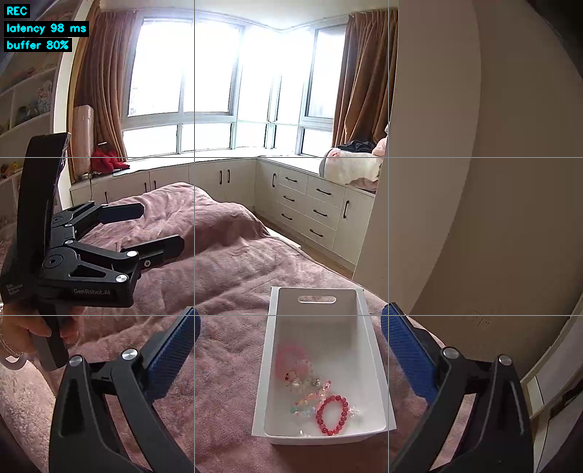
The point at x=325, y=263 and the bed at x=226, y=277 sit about 1.204m from each other.
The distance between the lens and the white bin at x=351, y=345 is 0.411m.
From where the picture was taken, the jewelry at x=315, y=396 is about 0.322m away.
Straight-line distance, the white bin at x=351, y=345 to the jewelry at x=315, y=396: 0.133m.
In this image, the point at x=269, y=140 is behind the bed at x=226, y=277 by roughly 2.189m.
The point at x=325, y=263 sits 1.693m from the camera.
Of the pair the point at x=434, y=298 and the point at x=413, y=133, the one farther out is the point at x=434, y=298.
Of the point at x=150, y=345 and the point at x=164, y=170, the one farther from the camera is the point at x=164, y=170.
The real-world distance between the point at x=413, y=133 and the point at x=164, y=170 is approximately 1.738m.
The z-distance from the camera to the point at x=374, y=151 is 1.283m.
